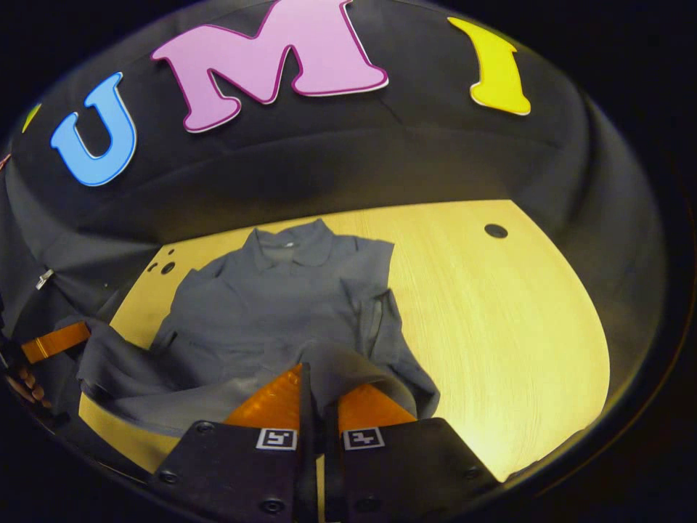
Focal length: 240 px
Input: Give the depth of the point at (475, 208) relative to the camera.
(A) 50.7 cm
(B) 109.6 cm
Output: A
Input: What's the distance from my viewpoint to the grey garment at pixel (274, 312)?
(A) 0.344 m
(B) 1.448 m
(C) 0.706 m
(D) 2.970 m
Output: A
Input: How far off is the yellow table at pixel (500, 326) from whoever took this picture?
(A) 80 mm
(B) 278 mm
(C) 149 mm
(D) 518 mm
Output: B
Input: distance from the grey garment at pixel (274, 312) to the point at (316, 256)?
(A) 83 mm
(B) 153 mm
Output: B
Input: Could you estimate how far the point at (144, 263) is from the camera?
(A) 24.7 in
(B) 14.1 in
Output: A
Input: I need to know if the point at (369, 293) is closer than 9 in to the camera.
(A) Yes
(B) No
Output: B
